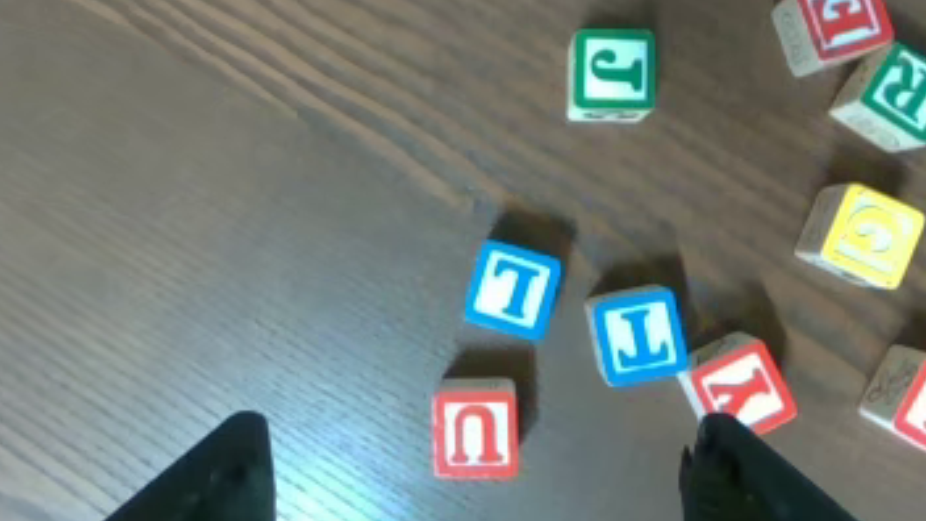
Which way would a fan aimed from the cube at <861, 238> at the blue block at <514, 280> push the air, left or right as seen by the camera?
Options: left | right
left
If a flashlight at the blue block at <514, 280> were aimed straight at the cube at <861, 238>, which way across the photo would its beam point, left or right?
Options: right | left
right
